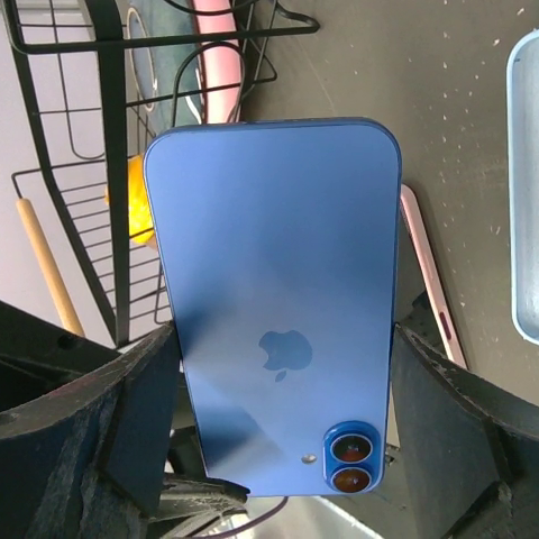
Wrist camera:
Is the blue phone near [275, 213] small enough across to fit a 3 centimetres opening?
Nope

Work out which of the pink-rimmed phone near [426, 268] and the blue phone near [275, 213] is closer to the camera.
The blue phone

